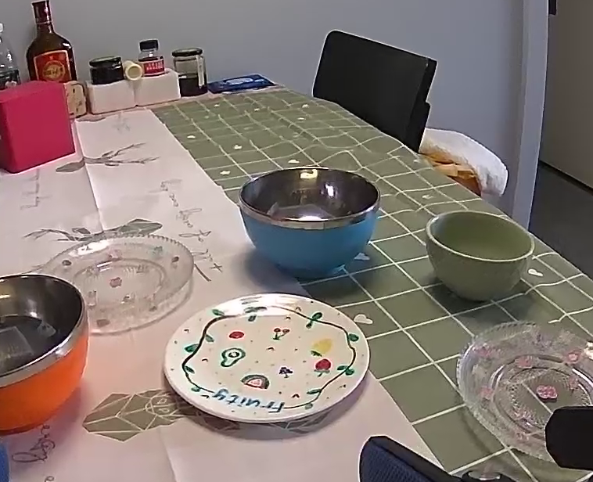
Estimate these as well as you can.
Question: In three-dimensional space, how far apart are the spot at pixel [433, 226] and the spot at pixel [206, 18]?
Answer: Around 913mm

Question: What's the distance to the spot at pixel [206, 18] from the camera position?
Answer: Around 1227mm

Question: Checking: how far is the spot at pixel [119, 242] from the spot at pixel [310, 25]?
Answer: Around 934mm

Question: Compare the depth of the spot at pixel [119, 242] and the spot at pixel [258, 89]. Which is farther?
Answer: The spot at pixel [258, 89]

